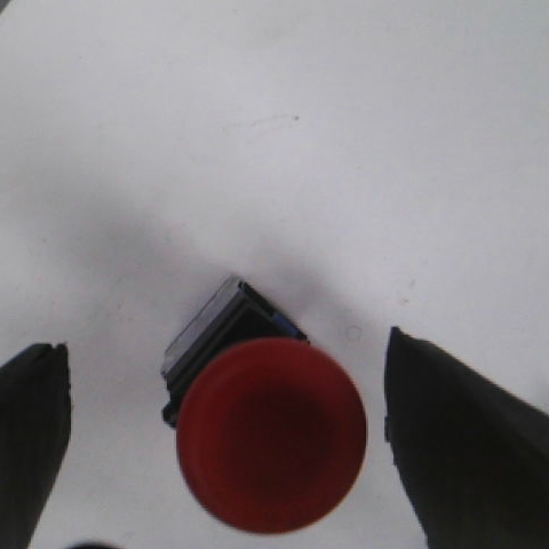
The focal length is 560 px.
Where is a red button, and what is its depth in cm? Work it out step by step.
Pixel: (270, 434)
Endpoints: (176, 435), (366, 435)
Size in pixels = 366 - 176 = 190 px
True size ≈ 3.9 cm
Distance from the camera = focal length * true size / size in pixels = 560 * 3.9 / 190 = 11.5 cm
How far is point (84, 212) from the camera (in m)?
0.177
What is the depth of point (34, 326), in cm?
17.7
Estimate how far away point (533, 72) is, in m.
0.191
